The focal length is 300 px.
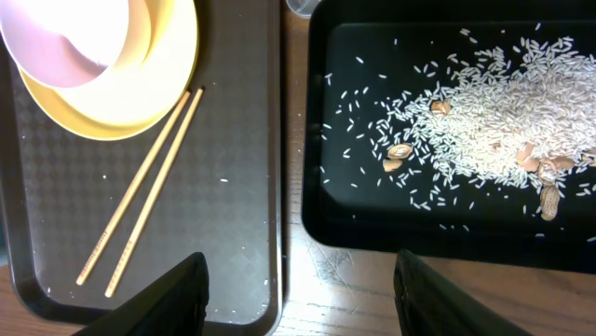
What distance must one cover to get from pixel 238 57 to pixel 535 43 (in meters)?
0.233

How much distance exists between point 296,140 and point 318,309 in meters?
0.161

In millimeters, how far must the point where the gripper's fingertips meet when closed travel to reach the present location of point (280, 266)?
193

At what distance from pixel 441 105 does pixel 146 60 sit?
26.2 centimetres

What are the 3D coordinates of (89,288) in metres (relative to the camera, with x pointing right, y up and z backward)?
(-0.223, -0.133, -0.325)

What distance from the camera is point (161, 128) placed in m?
0.286

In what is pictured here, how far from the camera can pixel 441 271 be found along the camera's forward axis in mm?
263

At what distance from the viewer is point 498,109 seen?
0.767ft

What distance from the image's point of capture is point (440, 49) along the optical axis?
0.773 feet

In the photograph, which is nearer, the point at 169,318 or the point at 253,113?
the point at 169,318

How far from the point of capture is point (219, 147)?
0.915 ft

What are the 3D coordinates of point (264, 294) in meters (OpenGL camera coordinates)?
(-0.030, -0.123, -0.291)

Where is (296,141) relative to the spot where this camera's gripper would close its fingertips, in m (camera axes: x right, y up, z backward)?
(0.001, 0.057, -0.174)

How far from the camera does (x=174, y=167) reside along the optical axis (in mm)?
289

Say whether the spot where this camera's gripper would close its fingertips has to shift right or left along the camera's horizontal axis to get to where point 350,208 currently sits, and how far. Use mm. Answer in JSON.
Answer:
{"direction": "right", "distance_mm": 49}

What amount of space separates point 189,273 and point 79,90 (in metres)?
0.296

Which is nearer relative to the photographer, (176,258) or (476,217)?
(476,217)

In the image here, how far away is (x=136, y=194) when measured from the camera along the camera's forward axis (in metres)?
0.300

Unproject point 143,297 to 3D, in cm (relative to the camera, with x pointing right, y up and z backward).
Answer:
(-3.4, -2.9, -6.7)

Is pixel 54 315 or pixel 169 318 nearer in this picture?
pixel 169 318

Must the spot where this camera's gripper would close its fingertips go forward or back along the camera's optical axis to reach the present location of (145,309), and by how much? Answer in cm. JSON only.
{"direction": "back", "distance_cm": 3.3}

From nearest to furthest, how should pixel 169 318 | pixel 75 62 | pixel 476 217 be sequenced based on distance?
pixel 169 318, pixel 476 217, pixel 75 62

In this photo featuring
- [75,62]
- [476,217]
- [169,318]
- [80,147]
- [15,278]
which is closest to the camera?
[169,318]

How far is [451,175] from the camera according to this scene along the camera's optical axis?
0.247 m

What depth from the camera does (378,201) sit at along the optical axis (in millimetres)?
261

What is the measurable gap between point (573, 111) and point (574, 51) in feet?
0.142

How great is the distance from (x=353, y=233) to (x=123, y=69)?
0.241m
